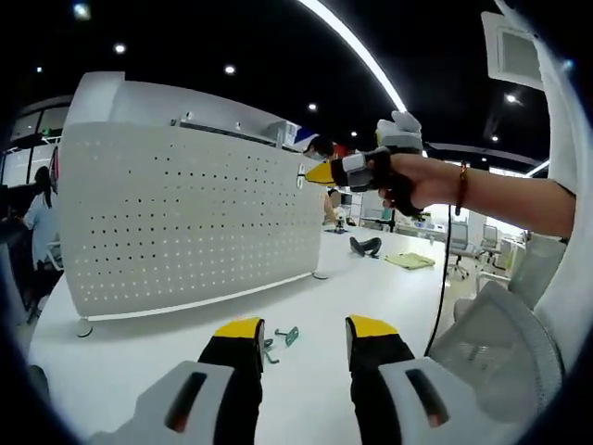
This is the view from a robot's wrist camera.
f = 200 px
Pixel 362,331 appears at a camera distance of 9 cm.
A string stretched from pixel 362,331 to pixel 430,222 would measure 421 cm.
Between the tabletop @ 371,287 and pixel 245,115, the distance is 326 cm.
